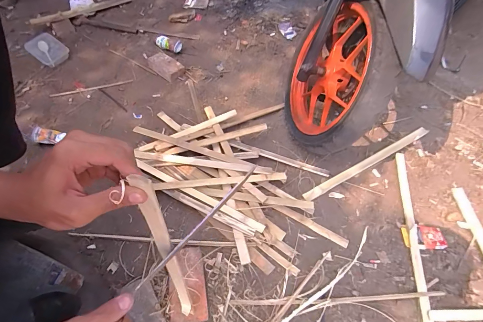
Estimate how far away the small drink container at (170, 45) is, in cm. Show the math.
Edges: (155, 40), (182, 48)
Real span ≈ 12.3 cm
Span in the image = √((182 − 155)² + (48 − 40)²) = 28 px
Focal length ≈ 290 px
Distance from the camera = focal length × real span ÷ span in the image = 290 × 12.3 ÷ 28 = 127.4 cm
